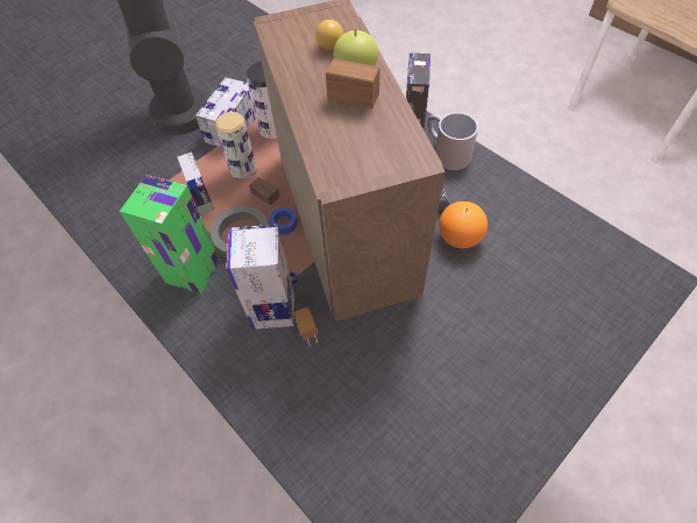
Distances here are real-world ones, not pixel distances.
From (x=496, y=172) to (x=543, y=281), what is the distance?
24.5cm

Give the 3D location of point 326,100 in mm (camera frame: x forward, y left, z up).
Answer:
(696, 29, 214)

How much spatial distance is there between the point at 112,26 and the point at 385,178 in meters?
1.08

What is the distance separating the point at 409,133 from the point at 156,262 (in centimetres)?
46.2

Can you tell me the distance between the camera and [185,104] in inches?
42.56

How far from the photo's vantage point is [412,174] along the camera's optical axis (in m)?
0.62

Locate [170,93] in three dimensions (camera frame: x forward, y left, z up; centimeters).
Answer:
(104.4, 35.7, 33.7)

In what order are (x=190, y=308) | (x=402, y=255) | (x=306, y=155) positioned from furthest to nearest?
(x=190, y=308)
(x=402, y=255)
(x=306, y=155)

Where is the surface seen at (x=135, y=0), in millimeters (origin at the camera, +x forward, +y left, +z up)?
(877, 361, 442)

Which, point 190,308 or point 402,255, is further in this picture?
point 190,308

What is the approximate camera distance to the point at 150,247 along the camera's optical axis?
80.8 cm

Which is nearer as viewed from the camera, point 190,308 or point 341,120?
point 341,120

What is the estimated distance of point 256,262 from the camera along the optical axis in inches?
27.67

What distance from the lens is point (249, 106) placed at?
1.09 m

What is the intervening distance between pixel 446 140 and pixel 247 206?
38.8 centimetres

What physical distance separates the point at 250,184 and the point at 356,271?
35.2 centimetres

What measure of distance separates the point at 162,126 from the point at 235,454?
90.9cm

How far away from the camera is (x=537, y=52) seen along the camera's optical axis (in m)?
2.34

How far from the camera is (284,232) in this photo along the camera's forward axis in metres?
0.95

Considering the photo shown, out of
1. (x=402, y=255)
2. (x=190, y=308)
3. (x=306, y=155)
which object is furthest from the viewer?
(x=190, y=308)

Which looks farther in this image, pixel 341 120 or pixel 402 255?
pixel 402 255

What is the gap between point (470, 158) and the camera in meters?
1.03

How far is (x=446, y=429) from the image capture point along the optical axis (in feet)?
2.53
